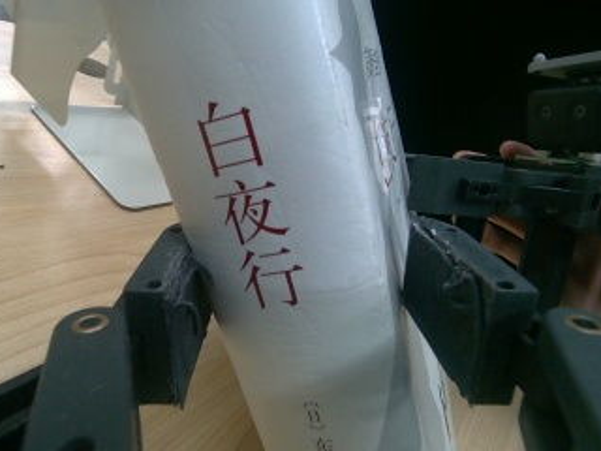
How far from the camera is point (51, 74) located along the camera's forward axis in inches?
9.78

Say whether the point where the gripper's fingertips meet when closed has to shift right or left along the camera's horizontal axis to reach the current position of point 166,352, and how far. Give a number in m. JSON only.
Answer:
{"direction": "left", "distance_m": 0.024}

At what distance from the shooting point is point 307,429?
0.315ft

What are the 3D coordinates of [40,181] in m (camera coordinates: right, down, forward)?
(-0.161, -0.027, 0.239)

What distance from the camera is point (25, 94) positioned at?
0.998 ft

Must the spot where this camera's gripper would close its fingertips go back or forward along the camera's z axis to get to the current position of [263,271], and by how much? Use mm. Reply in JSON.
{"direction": "back", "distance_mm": 31}

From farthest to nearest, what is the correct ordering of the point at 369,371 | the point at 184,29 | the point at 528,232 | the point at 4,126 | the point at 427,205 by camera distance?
the point at 4,126 > the point at 528,232 > the point at 427,205 > the point at 369,371 > the point at 184,29

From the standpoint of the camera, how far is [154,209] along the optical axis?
0.274 m

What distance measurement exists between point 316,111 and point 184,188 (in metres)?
0.030

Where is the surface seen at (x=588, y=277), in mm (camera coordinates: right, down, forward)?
(146, 26, 220)

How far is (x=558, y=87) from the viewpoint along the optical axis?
0.232 meters

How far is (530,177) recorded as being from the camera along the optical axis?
0.178 m

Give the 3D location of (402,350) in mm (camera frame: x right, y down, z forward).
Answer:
(23, 28, 94)

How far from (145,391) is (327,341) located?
0.038m

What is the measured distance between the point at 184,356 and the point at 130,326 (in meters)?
0.013

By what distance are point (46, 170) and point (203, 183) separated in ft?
0.738

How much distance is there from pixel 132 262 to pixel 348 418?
0.172 meters

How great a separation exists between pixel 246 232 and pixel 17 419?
0.159 feet

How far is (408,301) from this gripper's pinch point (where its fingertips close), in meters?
0.033

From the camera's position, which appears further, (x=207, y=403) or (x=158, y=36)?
(x=207, y=403)

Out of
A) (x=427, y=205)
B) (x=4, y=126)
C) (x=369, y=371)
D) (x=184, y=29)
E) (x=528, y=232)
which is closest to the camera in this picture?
(x=184, y=29)

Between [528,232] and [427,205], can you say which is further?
[528,232]

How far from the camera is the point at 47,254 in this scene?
0.201 m

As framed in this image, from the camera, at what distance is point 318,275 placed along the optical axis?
8.3 cm

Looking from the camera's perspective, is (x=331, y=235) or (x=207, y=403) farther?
(x=207, y=403)

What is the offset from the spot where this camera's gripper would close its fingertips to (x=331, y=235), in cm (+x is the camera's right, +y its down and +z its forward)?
(0.6, -0.6, -3.3)

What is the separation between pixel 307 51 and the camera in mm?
72
